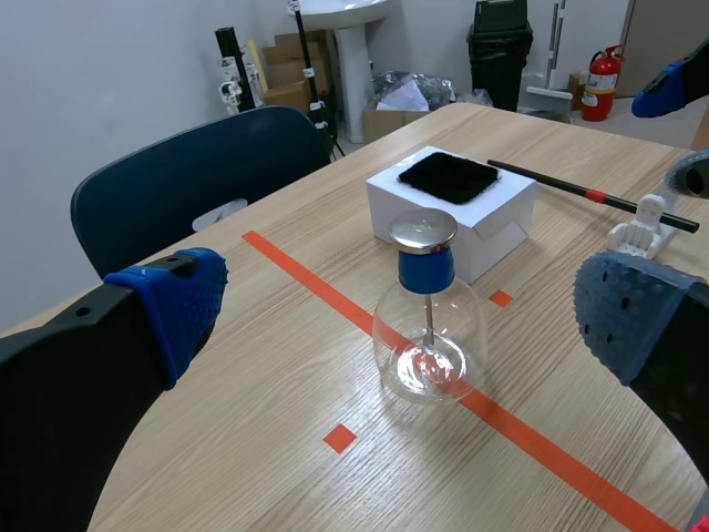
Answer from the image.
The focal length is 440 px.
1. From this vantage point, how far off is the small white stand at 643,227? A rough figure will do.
0.46 m
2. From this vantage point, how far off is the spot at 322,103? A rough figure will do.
2.38 m
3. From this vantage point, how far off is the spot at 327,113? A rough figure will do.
2.45 m
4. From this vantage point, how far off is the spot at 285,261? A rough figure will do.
0.54 m
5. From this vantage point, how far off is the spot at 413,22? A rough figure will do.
2.44 m
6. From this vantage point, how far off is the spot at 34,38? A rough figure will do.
1.22 m
